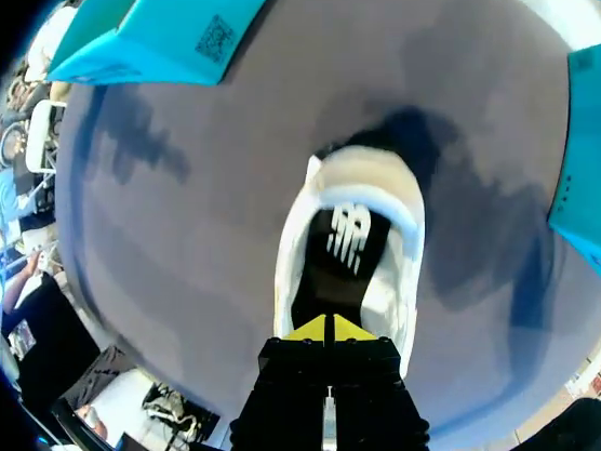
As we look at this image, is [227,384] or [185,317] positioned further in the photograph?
[227,384]

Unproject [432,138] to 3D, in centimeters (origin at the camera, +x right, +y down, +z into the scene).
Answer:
(11.7, -8.0, 17.0)

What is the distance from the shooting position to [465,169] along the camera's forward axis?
168 mm

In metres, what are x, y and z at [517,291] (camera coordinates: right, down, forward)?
(0.268, 0.083, 0.178)

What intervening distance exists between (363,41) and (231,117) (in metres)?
0.150

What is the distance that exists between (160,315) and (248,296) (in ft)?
0.643

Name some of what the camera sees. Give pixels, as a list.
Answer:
- sneaker (397, 226)

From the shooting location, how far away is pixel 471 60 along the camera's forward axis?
0.135 metres

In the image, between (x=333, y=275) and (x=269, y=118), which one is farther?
(x=269, y=118)

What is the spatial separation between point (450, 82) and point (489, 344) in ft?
1.100

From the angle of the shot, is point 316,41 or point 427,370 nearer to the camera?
point 316,41

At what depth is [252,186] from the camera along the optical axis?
0.217m

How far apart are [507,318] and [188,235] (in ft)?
1.393

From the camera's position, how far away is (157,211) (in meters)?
0.254

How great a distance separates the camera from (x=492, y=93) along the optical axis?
0.456 ft

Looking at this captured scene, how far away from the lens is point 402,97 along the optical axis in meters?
0.167

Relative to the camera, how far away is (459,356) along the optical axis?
0.216 m

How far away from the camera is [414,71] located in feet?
0.515
